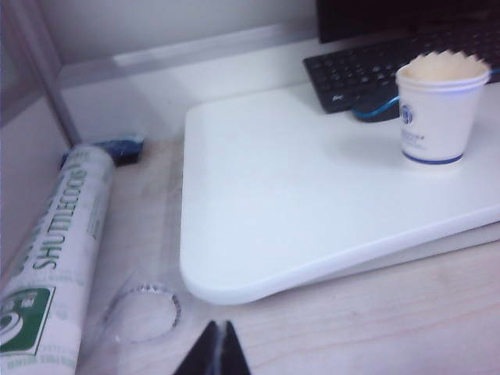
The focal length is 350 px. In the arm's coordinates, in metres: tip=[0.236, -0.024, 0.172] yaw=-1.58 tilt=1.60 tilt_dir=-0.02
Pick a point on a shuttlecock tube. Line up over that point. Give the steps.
Shuttlecock tube: pixel (55, 258)
Where the gripper would land: below the image
Gap right in the image ≈ -0.185 m
Gap up in the image ≈ 0.182 m
Image right, in the arm's axes = (cos(yaw), sin(yaw)) = (cos(-1.58), sin(-1.58)) = (-0.009, -1.000)
Image up, in the arm's axes = (-sin(yaw), cos(yaw)) = (1.000, -0.009)
Move = gap right × image right + gap up × image up = -0.185 × (-0.009, -1.000) + 0.182 × (1.000, -0.009) = (0.184, 0.183) m
New position = tip + move = (0.236, -0.024) + (0.184, 0.183) = (0.420, 0.159) m
Length of the move = √(0.184² + 0.183²) = 0.260 m
Already lined up (within 0.02 m)? 0.260 ≥ 0.02, so no
